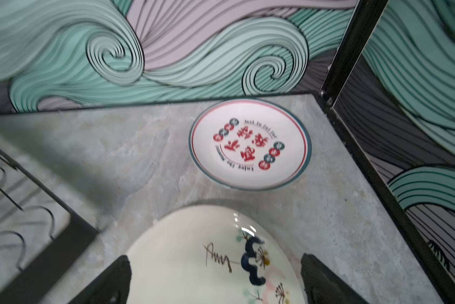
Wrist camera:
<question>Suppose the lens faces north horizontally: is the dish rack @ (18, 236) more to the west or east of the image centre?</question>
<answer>West.</answer>
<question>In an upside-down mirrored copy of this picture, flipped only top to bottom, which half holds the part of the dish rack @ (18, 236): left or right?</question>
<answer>Left.</answer>
